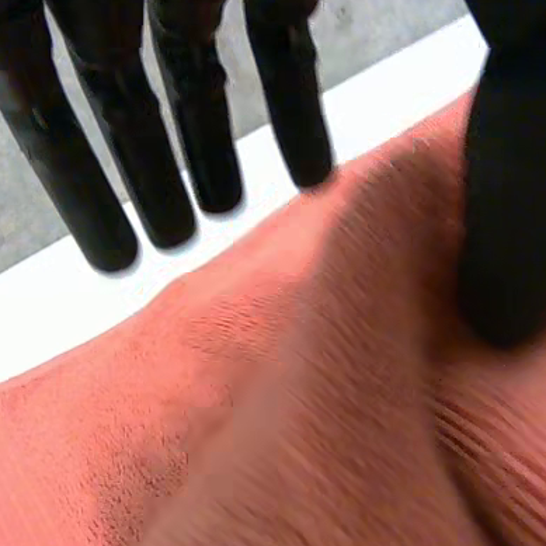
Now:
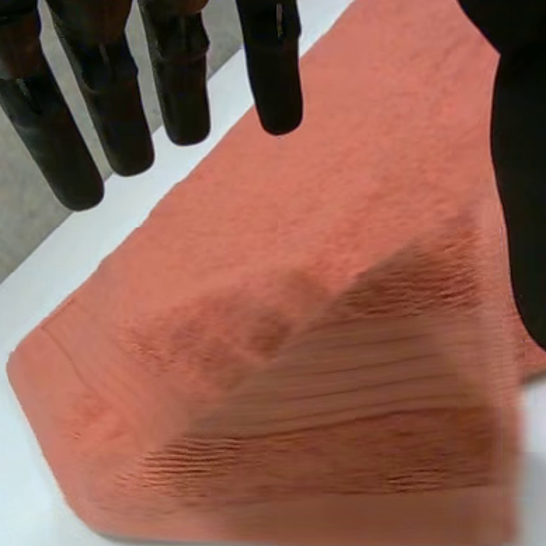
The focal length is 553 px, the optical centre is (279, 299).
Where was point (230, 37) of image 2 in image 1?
[254, 115]
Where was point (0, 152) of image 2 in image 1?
out of view
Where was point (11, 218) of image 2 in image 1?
out of view
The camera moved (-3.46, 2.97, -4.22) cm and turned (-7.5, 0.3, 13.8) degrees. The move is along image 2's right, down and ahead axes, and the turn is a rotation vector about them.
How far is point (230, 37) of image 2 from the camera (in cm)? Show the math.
Same point in image 1: (254, 115)
Lens distortion: small
Corrected for the turn = (254, 115) rotated by (7.5, -0.3, -13.8) degrees = (195, 44)
Disparity in x = 195 − 230 = -35 px
Pixels from centre = 195 − 279 = -84 px
Depth = (focal length × move right − pixels from centre × move ahead) / disparity = (553 × (-3.46) − (-84) × (-4.22)) / (-35) = (-1913.38 − 354.48) / (-35) = -2267.86 / (-35) = 64.8 cm
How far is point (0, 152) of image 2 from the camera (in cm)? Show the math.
Same point in image 1: out of view, so can't triangulate
Depth by eye ≈ 57.9 cm
